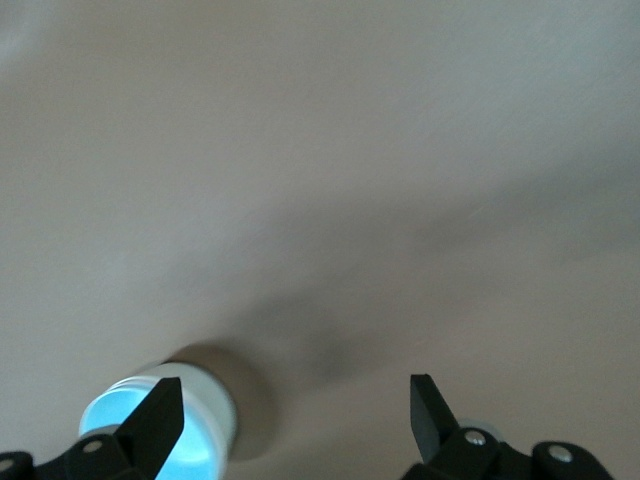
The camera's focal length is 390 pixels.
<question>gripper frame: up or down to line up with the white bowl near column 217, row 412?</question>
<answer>down</answer>
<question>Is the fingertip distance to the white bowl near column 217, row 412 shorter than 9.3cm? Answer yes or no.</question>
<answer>no</answer>
